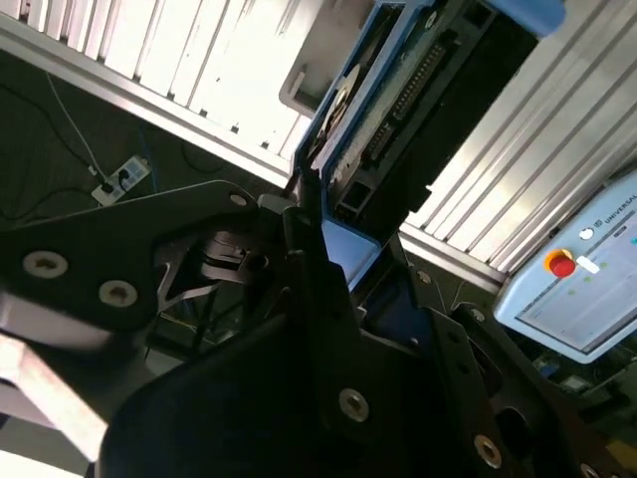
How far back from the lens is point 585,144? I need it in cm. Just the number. 48.1
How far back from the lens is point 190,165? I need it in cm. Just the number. 134.7
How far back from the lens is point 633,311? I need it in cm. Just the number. 58.0
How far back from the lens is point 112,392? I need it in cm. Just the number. 6.1
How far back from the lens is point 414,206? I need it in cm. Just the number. 11.5
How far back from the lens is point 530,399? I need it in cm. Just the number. 9.5
